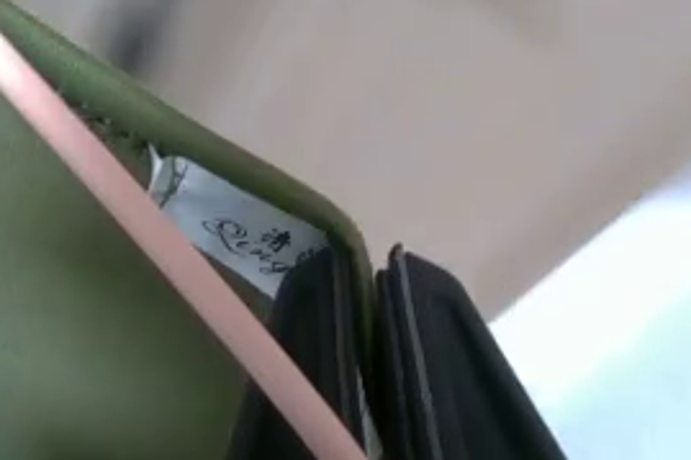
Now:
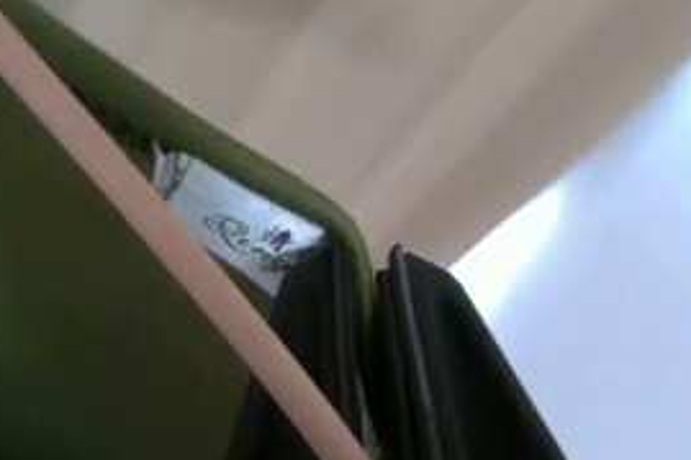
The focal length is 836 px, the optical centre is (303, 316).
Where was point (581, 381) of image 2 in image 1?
[688, 369]
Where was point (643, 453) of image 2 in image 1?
out of view
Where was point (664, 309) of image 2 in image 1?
out of view
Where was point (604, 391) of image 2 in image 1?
out of view
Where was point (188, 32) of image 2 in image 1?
[384, 0]
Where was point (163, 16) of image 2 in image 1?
out of view
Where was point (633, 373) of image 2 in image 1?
out of view
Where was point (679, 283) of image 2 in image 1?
out of view
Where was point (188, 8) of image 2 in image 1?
out of view
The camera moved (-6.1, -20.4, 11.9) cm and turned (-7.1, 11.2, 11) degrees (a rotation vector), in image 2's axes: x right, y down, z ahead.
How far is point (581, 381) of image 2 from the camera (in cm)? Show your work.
Match in image 1: (688, 369)
Lens distortion: small
Without the rotation = (688, 369) rotated by (7.1, -11.2, -11) degrees = (499, 211)
Disparity in y = 211 - 381 = -170 px
Pixels from centre = 211 - 316 = -105 px
Depth = (focal length × move down - pixels from centre × move ahead) / disparity = (836 × (-20.4) - (-105) × 11.9) / (-170) = (-17054.4 - (-1249.5)) / (-170) = -15804.9 / (-170) = 93.0 cm
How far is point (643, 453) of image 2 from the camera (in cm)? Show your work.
Match in image 1: out of view, so can't triangulate
Estimated depth ≈ 87.7 cm
